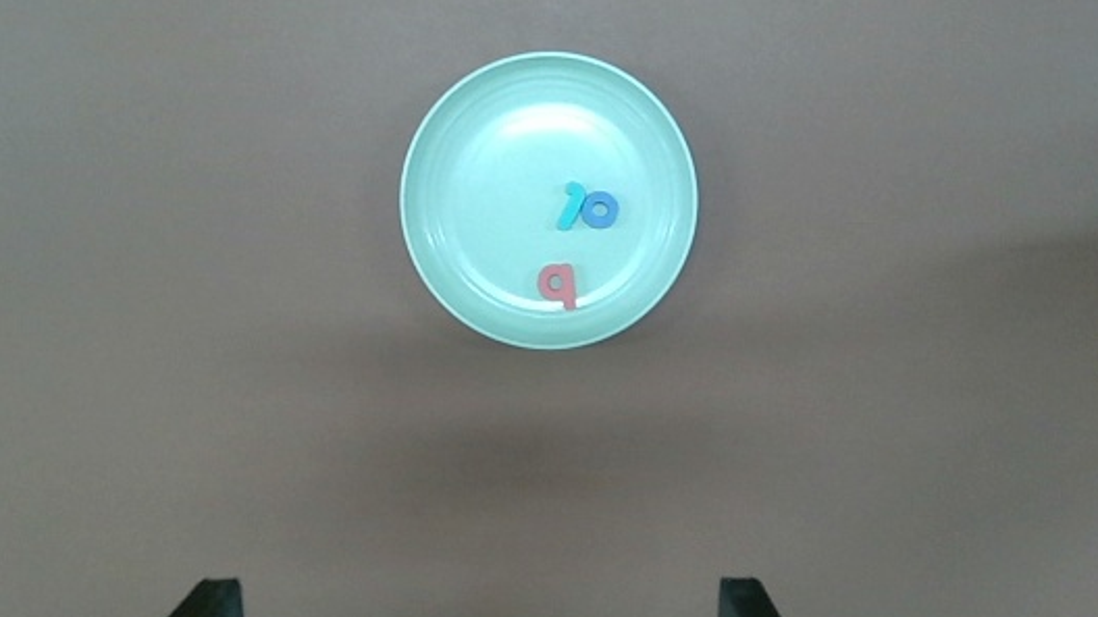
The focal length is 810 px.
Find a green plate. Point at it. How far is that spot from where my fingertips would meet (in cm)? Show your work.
Where the fingertips would meet: at (484, 596), depth ≈ 16.4 cm
Green plate: at (550, 194), depth ≈ 55.4 cm
Ahead = object depth − fingertip depth = 55.4 − 16.4 = 39.0 cm
Right of the fingertips ≈ 2.1 cm
Down from the fingertips ≈ -12.9 cm
Distance = √(ahead² + right² + down²) = √(39.0² + 2.1² + (-12.9)²) = 41.1 cm
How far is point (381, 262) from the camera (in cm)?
57.2
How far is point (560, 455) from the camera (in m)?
0.594
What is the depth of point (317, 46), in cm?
54.7
